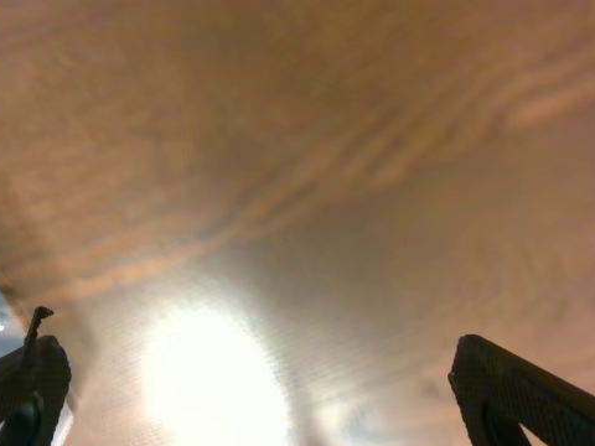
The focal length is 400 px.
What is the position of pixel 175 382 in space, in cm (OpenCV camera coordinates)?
(-10.4, 13.5, 33.3)

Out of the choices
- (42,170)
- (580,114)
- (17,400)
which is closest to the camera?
(17,400)

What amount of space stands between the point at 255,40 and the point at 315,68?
4.9 centimetres

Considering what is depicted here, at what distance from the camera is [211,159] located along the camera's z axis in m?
0.303

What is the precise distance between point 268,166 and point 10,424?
0.252 metres

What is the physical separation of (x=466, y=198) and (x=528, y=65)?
11.1cm

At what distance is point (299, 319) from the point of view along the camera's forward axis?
0.339m

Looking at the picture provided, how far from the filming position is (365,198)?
1.075 feet

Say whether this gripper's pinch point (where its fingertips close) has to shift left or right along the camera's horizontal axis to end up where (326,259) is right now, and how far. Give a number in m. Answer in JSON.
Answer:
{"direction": "right", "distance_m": 0.033}

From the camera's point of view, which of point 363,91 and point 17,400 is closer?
point 17,400

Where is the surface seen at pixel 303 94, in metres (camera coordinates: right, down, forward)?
(0.004, -0.097, 0.305)

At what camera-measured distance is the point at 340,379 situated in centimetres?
35.5

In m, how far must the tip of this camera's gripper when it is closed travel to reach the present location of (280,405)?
0.286

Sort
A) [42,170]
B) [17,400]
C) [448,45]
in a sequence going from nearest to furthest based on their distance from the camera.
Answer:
[17,400]
[42,170]
[448,45]

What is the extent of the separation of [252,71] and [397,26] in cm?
11.3

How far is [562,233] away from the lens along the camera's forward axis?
0.360 metres

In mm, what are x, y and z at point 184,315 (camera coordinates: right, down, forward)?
(-93, 76, 323)

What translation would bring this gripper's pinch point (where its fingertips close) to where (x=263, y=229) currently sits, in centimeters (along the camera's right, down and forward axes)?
(-1.8, -2.9, 22.5)

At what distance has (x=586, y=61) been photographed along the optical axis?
0.334 metres

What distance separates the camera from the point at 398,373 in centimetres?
36.3

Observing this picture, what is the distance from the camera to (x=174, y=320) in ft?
1.057

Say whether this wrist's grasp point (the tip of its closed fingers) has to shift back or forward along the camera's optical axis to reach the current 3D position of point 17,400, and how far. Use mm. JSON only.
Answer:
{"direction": "back", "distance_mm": 23}

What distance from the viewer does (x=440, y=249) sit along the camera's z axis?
0.346 metres

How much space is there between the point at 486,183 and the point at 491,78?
0.082 metres

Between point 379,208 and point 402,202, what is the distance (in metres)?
0.019

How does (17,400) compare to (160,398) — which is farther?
(160,398)

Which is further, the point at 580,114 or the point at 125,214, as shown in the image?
the point at 580,114
